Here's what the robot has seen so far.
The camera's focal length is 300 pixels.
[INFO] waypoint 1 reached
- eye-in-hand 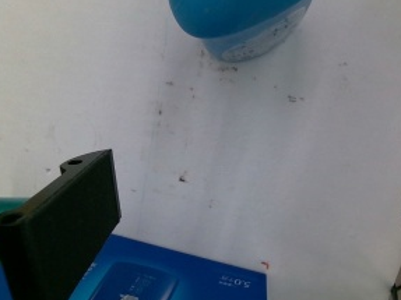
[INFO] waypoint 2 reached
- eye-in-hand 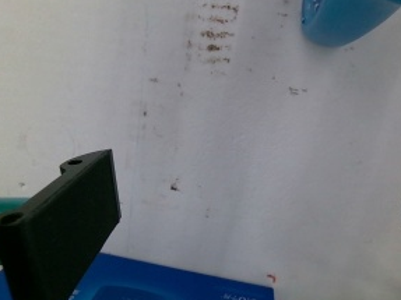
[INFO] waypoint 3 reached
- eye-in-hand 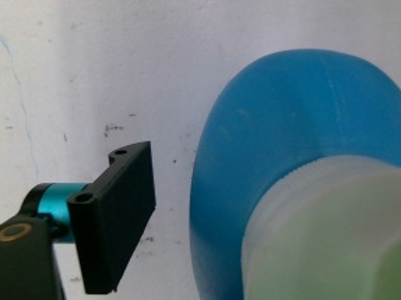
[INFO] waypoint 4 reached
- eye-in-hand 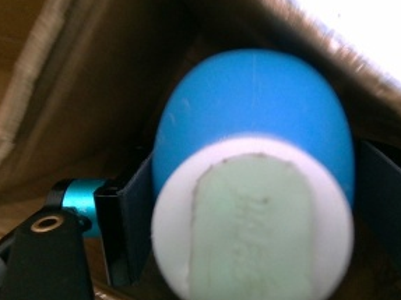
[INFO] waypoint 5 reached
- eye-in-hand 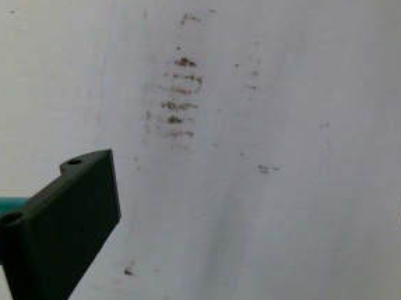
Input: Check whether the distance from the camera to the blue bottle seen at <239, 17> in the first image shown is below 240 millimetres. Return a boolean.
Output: true
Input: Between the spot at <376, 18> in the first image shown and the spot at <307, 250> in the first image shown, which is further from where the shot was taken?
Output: I think the spot at <307, 250> in the first image shown.
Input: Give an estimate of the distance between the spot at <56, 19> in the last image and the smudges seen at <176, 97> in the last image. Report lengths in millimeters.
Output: Around 111 millimetres, point to point.
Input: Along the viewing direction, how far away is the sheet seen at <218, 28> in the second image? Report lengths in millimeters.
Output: The sheet seen at <218, 28> in the second image sits about 264 millimetres away.
